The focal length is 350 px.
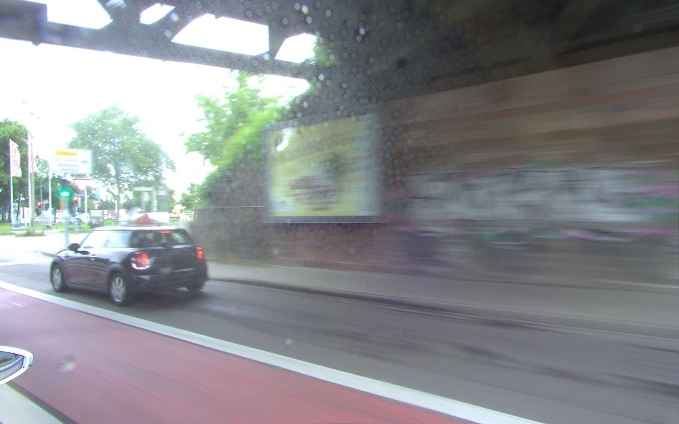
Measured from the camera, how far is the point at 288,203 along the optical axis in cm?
1006

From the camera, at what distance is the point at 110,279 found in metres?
6.37

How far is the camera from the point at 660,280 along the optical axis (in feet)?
19.6

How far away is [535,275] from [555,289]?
17.9 inches

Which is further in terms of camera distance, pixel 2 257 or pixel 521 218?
pixel 2 257

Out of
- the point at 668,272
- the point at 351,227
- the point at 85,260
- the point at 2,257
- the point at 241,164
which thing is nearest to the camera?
the point at 668,272

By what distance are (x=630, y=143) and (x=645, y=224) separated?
1410mm

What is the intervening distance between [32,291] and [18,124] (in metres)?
74.5

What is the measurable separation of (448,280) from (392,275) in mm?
1354

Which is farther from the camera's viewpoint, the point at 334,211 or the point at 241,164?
the point at 241,164

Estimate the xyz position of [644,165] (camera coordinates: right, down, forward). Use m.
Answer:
(5.39, -0.90, 6.14)

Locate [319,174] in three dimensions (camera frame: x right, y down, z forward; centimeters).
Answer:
(-56, -114, 946)

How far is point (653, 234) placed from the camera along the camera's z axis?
603cm

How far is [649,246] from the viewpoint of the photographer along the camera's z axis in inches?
238

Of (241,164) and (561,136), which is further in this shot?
(241,164)

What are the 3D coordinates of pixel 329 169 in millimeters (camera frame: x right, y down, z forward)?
(-267, -1269, 9273)

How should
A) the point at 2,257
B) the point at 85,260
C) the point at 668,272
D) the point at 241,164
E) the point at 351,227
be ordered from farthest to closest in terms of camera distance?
the point at 2,257 > the point at 241,164 > the point at 351,227 > the point at 85,260 > the point at 668,272

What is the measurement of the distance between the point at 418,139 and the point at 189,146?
21.6 m

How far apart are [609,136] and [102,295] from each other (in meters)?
10.4

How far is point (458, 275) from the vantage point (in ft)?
25.4

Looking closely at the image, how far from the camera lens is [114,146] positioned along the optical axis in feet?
122

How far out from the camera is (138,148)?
37174mm

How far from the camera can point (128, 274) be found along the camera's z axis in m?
6.31
